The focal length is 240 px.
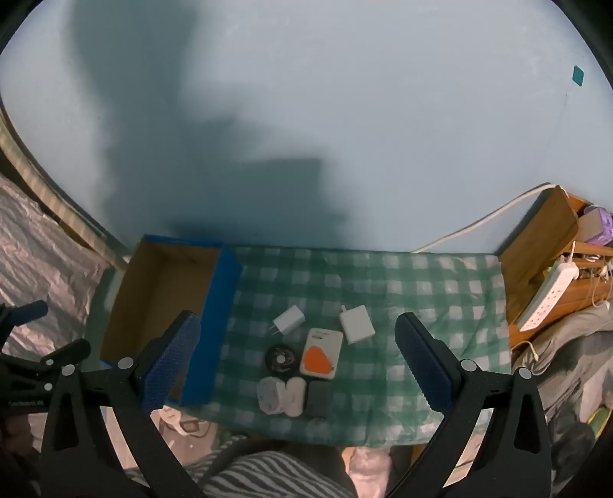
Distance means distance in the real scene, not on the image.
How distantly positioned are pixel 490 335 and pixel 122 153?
2.646 ft

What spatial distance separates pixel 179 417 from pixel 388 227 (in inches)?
40.24

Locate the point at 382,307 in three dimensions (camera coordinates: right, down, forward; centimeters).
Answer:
(16.5, 11.4, 42.9)

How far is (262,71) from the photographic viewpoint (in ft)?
0.69

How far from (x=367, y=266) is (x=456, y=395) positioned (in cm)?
43.7

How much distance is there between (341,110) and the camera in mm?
247

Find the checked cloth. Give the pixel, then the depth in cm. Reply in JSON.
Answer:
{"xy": [422, 291], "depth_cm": 43.2}

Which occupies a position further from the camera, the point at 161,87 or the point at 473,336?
the point at 473,336

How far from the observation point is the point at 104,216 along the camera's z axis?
516 mm

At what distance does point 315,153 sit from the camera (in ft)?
1.02

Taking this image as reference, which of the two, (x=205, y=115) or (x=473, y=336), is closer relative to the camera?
(x=205, y=115)

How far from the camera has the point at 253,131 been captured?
0.29m

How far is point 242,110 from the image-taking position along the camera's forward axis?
0.855 feet

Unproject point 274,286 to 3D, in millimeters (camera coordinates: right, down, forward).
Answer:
(-47, 77, 484)

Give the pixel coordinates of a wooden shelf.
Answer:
(536,245)

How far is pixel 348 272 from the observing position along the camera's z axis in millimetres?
479

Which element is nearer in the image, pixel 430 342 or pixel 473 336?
pixel 430 342

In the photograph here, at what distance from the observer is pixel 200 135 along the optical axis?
29.7cm

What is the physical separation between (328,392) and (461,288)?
347mm
